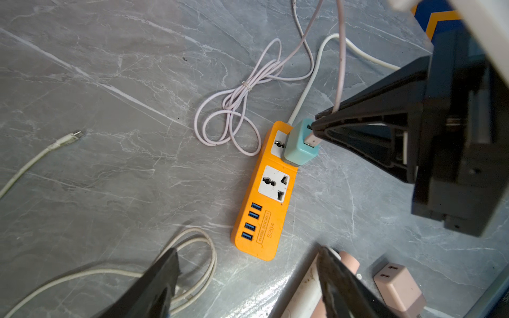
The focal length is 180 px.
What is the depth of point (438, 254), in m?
0.279
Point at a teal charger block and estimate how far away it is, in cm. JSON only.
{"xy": [299, 153], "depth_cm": 19.9}
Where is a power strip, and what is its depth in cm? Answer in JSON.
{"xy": [257, 231], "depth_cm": 19.8}
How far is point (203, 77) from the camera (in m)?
0.268
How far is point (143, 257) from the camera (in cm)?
19.2
